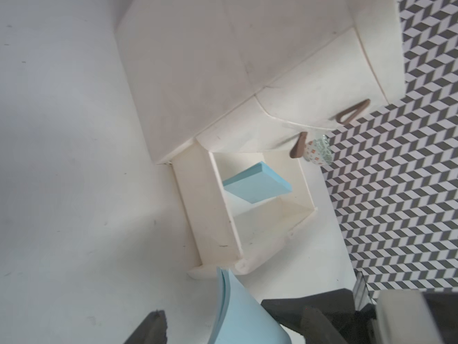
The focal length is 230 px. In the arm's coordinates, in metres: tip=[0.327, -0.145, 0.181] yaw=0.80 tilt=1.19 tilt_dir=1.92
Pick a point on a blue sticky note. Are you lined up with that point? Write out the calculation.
Blue sticky note: pixel (257, 183)
Going straight down, the gripper lands at: (82, 321)
Offset right in the picture ≈ 0.166 m
Offset up in the picture ≈ 0.164 m
Picture right, in the arm's axes = (cos(yaw), sin(yaw)) = (cos(0.80), sin(0.80)) = (0.697, 0.717)
Picture up, in the arm's axes = (-sin(yaw), cos(yaw)) = (-0.717, 0.697)
Move = offset right × picture right + offset up × picture up = 0.166 × (0.697, 0.717) + 0.164 × (-0.717, 0.697) = (-0.002, 0.233) m
New position = tip + move = (0.327, -0.145) + (-0.002, 0.233) = (0.325, 0.088) m
Distance to move = √((-0.002)² + 0.233²) = 0.233 m
Lined up (within 0.02 m)? 0.233 ≥ 0.02, so no
